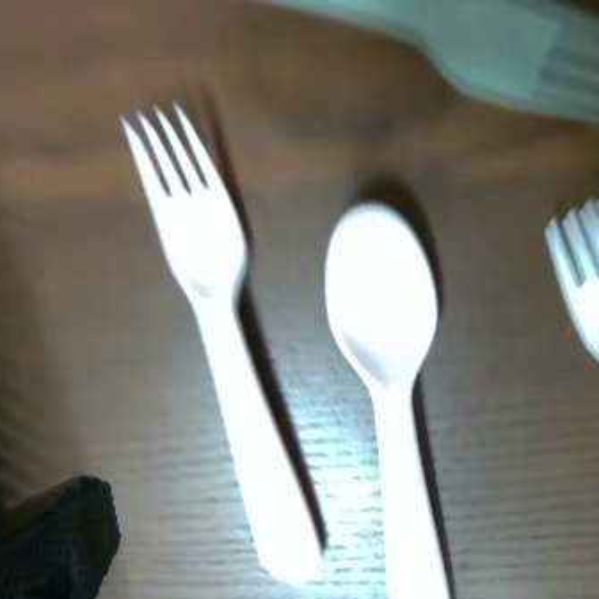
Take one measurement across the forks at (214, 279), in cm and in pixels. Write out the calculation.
Physical size ≈ 16.8 cm
Edges: (161, 111), (309, 579)
Apparent size = sqrt((309 - 161)^2 + (579 - 111)^2) = 491 px
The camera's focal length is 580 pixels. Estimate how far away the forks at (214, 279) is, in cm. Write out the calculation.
Depth = focal length * physical size / apparent size = 580 * 16.8 / 491 = 19.8 cm
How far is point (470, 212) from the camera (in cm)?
17.3
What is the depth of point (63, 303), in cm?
19.4
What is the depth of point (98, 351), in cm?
19.7
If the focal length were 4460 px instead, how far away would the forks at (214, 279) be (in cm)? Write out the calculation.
Depth = focal length * physical size / apparent size = 4460 * 16.8 / 491 = 152.6 cm
